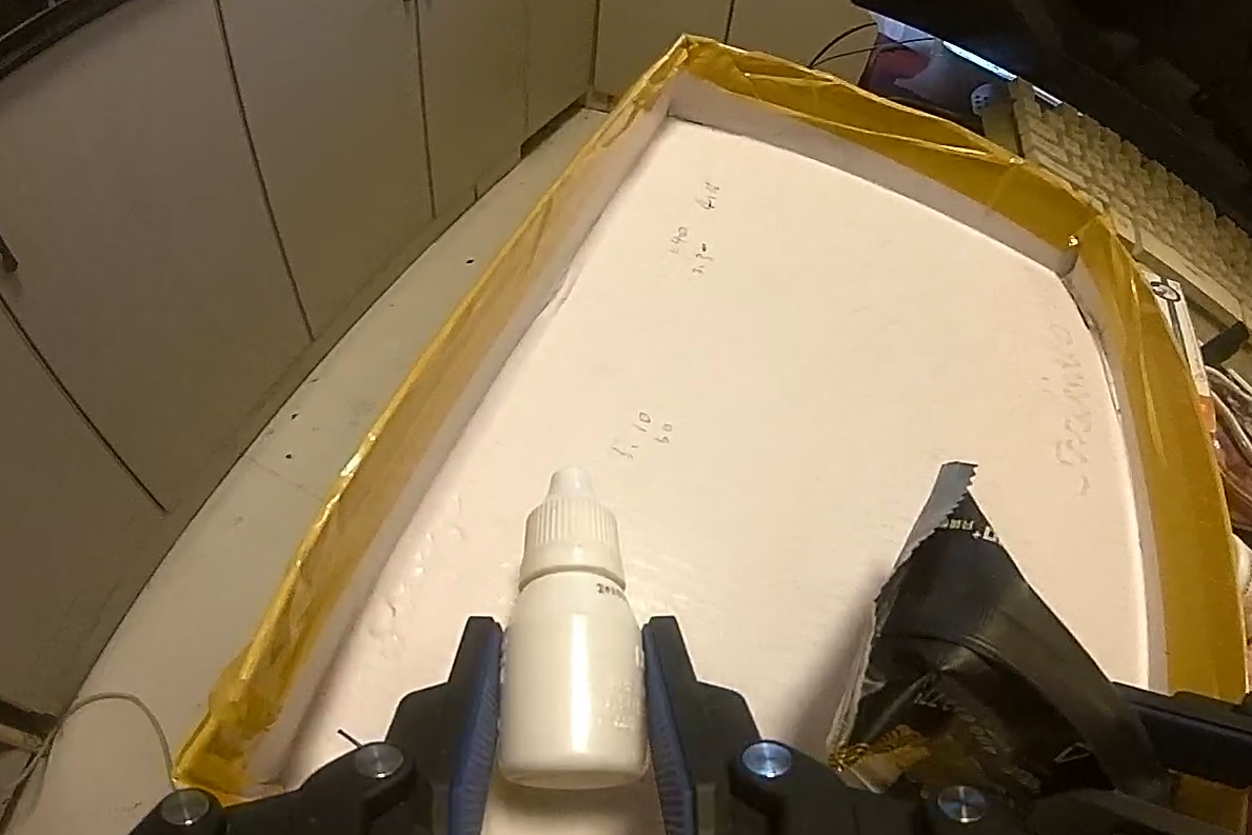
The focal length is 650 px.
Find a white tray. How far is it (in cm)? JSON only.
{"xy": [470, 326], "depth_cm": 14.1}
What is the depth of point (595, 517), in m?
0.130
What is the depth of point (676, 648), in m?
0.106
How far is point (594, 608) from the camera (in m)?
0.112
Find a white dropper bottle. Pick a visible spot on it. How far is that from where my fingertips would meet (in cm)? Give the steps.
Where the fingertips would meet: at (571, 636), depth ≈ 13.1 cm
White dropper bottle: at (575, 642), depth ≈ 10.7 cm
Forward = object depth − fingertip depth = 10.7 − 13.1 = -2.4 cm
Right of the fingertips ≈ 0.1 cm
Down from the fingertips ≈ -0.5 cm
Distance = √(forward² + right² + down²) = √((-2.4)² + 0.1² + (-0.5)²) = 2.5 cm
